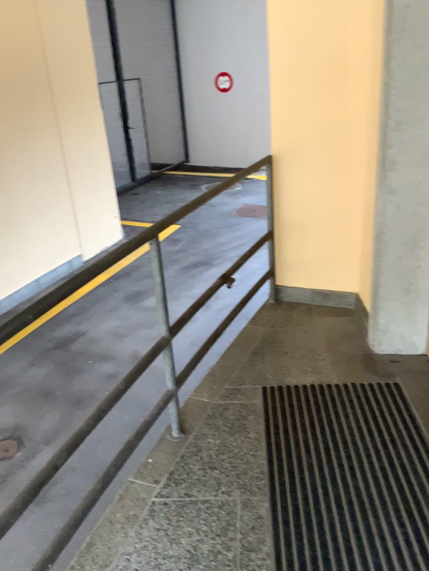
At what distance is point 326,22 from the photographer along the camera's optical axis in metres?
2.64

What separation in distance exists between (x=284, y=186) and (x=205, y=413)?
56.0 inches

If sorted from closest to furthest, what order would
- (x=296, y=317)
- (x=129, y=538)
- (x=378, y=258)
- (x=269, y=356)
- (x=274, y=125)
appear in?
(x=129, y=538)
(x=378, y=258)
(x=269, y=356)
(x=274, y=125)
(x=296, y=317)

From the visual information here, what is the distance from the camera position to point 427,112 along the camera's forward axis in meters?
2.15

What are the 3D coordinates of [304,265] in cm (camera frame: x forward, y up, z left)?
(326, 13, -56)

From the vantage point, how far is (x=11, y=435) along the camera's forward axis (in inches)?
147

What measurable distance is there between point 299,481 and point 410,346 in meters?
1.05

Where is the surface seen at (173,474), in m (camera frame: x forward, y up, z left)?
(2.05, -0.73, 0.16)

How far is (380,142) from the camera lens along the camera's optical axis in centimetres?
237

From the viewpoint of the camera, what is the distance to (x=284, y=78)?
9.26ft

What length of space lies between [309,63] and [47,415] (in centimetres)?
297

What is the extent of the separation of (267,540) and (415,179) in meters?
1.58

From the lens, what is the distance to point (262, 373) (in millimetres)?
2630

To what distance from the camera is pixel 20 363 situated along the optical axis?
4.58 metres

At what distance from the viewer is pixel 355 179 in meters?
2.90

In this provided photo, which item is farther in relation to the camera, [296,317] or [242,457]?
[296,317]

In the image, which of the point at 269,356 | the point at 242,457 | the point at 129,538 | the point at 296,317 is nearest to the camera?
the point at 129,538

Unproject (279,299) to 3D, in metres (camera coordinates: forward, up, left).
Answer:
(3.36, -0.09, -0.42)

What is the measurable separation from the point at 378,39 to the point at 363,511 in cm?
216

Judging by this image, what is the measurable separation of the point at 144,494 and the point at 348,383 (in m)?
1.09

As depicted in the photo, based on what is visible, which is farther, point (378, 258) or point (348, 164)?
point (348, 164)

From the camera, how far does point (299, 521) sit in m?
1.81

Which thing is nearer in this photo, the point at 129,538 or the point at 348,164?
the point at 129,538
